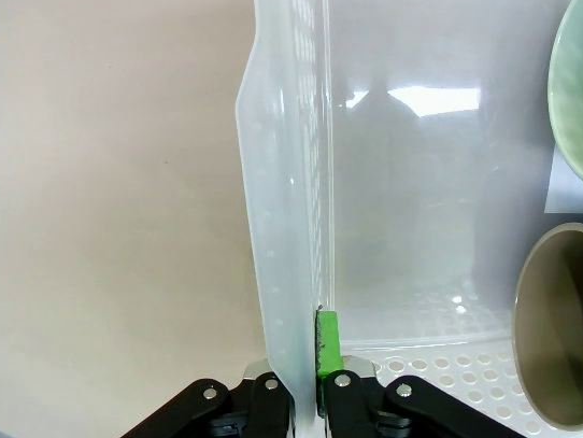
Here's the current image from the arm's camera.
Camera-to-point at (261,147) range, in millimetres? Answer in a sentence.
The camera is separated from the point at (261,147) by 83 millimetres.
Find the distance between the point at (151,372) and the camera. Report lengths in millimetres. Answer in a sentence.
The range from the camera to the point at (151,372) is 236 millimetres.
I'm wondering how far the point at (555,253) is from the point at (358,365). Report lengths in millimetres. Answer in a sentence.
The real-world distance between the point at (358,365) and the point at (555,253) is approximately 131 millimetres.
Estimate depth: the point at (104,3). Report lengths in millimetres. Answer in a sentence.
The distance from the camera to the point at (104,3) is 147 millimetres.
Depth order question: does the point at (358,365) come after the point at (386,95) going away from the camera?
no
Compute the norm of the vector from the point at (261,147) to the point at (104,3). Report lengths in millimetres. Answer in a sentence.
The distance from the point at (261,147) to the point at (104,3) is 132 millimetres.
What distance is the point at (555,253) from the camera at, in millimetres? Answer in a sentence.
In camera coordinates, the point at (555,253) has a depth of 167 millimetres.
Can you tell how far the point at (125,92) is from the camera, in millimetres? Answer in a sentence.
The distance from the camera to the point at (125,92) is 164 millimetres.
